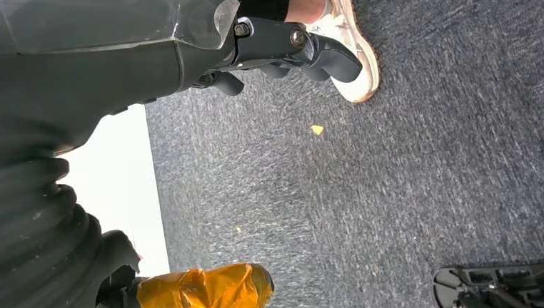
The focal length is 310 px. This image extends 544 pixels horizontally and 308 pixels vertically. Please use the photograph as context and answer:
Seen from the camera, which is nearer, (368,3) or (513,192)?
(513,192)

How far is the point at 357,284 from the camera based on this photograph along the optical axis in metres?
0.591

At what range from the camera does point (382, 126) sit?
54.9 centimetres

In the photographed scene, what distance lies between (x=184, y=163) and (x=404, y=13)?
77.7cm

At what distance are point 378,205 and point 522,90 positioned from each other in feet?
0.916

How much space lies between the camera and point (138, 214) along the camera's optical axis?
109.7 centimetres

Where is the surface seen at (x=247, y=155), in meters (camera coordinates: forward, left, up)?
(0.810, 0.064, -0.004)

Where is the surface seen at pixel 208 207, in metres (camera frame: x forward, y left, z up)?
(0.935, 0.190, -0.162)

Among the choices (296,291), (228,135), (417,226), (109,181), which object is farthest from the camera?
(109,181)

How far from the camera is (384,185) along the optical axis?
54.9 centimetres

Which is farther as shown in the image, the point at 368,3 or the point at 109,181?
the point at 109,181

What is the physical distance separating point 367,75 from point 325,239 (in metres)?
0.338

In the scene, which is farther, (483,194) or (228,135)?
(228,135)

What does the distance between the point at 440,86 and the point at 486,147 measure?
115 mm

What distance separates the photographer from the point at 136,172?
1124mm

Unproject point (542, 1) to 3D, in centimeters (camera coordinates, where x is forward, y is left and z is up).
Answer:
(39.3, -35.7, 20.2)

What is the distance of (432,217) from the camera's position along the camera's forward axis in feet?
1.617

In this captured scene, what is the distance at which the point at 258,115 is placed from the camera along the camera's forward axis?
2.549 feet

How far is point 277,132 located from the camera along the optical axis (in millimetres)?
734

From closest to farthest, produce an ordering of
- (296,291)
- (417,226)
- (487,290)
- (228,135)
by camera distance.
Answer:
(487,290) → (417,226) → (296,291) → (228,135)

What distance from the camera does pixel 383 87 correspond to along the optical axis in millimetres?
545

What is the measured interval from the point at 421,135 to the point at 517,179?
0.143 m

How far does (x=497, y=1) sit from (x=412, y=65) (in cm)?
13.7
